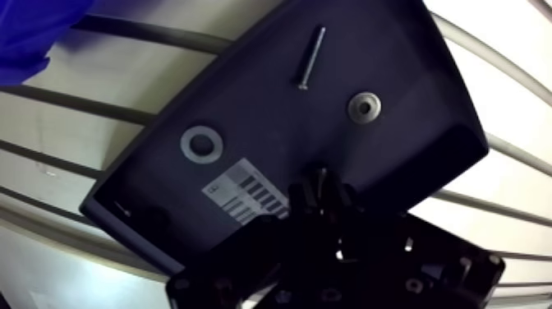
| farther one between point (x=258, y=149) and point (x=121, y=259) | point (x=121, y=259) |
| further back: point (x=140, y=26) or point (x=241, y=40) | point (x=140, y=26) |
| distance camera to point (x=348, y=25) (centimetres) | 14 |
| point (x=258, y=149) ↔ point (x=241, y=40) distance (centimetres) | 7 |
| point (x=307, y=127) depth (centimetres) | 16 |
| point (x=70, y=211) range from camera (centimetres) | 21 |
